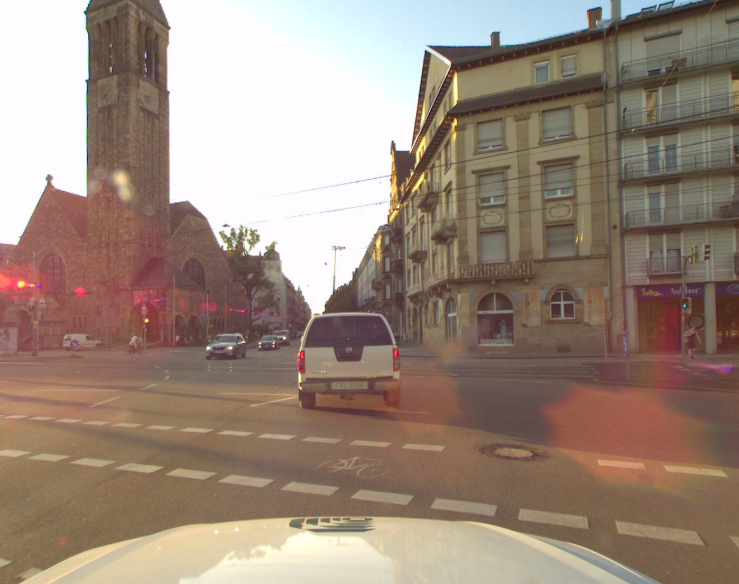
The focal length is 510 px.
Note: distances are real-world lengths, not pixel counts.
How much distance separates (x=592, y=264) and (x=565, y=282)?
1763 millimetres

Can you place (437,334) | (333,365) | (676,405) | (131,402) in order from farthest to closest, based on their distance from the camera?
(437,334) > (131,402) > (676,405) > (333,365)

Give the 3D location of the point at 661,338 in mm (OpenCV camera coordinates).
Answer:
(19006, 3100, 35568)

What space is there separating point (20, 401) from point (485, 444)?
36.0 feet

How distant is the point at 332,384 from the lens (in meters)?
8.52

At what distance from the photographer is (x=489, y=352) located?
33.0 m

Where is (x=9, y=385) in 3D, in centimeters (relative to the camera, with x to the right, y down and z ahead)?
(-1175, 300, 1555)

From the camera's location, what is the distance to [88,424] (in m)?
8.29

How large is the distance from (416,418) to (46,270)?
69.5 m

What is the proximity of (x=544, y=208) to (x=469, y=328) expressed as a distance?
333 inches

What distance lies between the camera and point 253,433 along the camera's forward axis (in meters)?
7.34

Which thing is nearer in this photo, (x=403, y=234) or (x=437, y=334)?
(x=437, y=334)

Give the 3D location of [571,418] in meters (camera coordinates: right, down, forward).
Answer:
(3.21, 2.02, 8.47)

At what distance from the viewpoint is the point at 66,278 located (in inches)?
2405

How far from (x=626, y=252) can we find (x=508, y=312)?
283 inches

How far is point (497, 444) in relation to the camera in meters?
6.67

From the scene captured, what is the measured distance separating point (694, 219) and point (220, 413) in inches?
1180

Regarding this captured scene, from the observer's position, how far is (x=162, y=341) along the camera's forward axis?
5542 cm

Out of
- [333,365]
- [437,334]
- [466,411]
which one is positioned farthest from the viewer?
[437,334]

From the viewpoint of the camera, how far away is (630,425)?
7948 mm

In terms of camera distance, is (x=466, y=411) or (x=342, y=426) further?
(x=466, y=411)

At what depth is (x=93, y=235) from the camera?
59768 millimetres

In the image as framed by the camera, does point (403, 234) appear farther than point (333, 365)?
Yes
